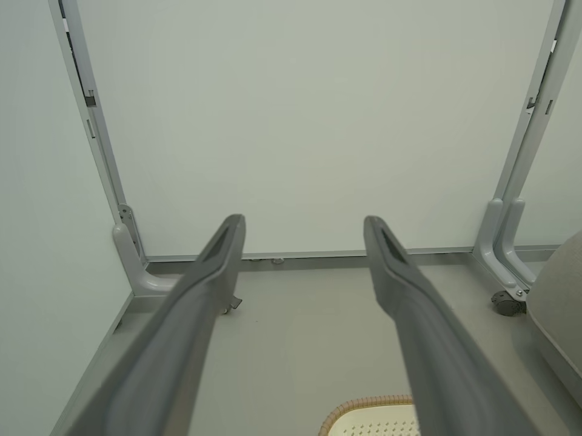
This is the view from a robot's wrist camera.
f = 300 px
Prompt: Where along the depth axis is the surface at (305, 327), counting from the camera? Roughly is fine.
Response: Measured from the camera, the surface at (305, 327) is 72 cm away.

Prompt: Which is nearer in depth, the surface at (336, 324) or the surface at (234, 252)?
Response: Between the surface at (234, 252) and the surface at (336, 324), the nearer to the camera turns out to be the surface at (234, 252).

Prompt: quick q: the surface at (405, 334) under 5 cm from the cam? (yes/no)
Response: No

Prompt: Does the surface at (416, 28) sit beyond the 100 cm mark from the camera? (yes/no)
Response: No

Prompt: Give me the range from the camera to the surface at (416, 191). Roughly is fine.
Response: Along the camera's viewing axis, the surface at (416, 191) is 76 cm out.

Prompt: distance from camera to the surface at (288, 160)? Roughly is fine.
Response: Measured from the camera, the surface at (288, 160) is 70 cm away.

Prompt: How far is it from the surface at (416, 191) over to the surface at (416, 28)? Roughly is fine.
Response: Going straight from the surface at (416, 191) to the surface at (416, 28) covers 37 cm.

